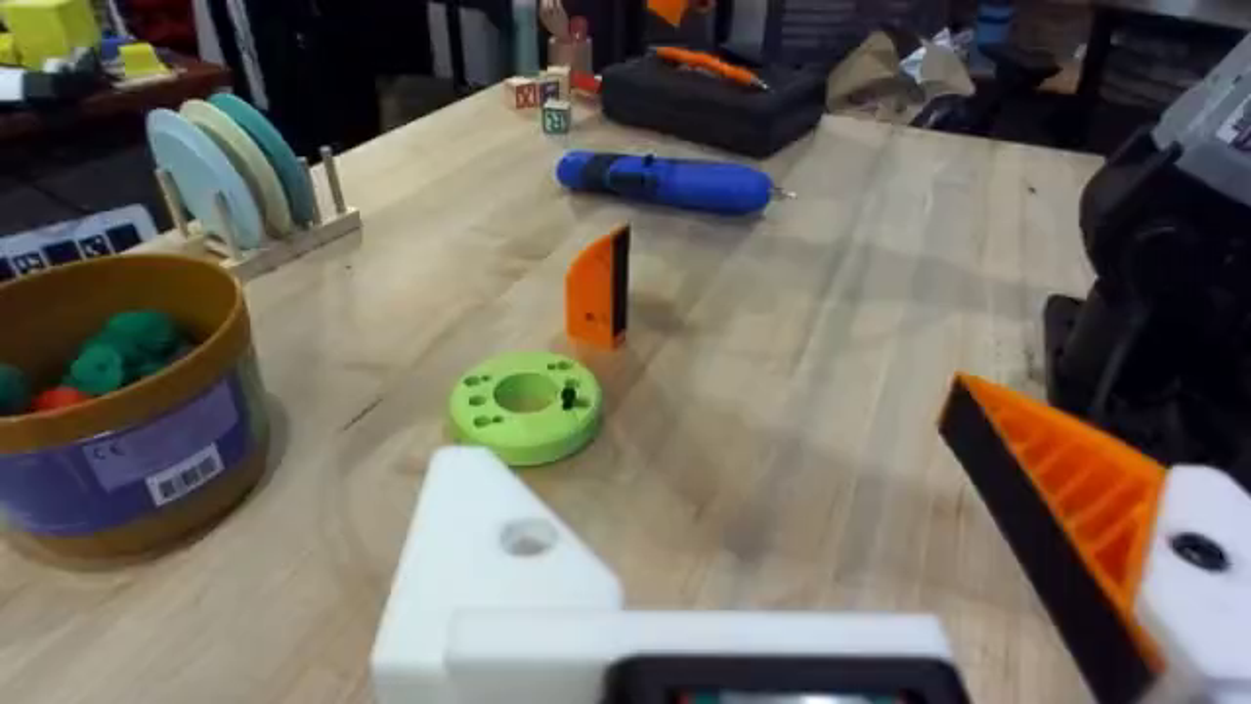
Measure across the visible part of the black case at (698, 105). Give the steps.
Real size ≈ 26.9 cm
Opposite edges: (600, 97), (820, 117)
Size in the image = √((820 − 600)² + (117 − 97)²) = 221 px
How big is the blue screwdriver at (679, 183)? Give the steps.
Real size ≈ 23.5 cm
Opposite edges: (557, 171), (792, 195)
Size in the image = √((792 − 557)² + (195 − 171)²) = 236 px
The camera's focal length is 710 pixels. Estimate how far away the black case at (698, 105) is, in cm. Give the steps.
Depth = focal length × real size / size in the image = 710 × 26.9 / 221 = 86.4 cm
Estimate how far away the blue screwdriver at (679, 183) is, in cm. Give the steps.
Depth = focal length × real size / size in the image = 710 × 23.5 / 236 = 70.7 cm
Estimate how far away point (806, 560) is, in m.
0.350
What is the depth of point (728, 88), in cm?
80.4
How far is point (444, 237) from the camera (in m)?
0.622
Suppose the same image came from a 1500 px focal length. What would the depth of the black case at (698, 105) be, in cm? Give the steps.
Depth = focal length × real size / size in the image = 1500 × 26.9 / 221 = 182.6 cm
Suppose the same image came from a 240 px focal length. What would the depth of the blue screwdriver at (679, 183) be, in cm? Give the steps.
Depth = focal length × real size / size in the image = 240 × 23.5 / 236 = 23.9 cm
